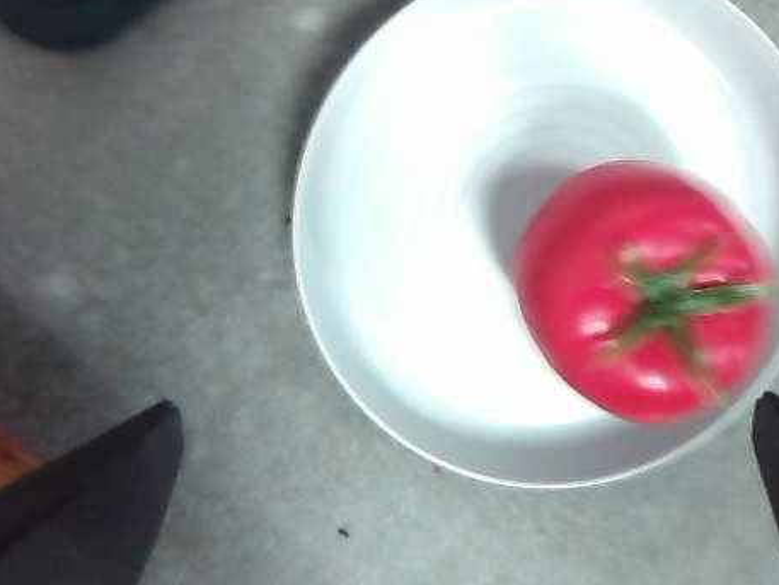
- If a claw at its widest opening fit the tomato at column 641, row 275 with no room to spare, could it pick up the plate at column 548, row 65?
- no
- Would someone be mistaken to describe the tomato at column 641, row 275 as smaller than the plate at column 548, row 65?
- no
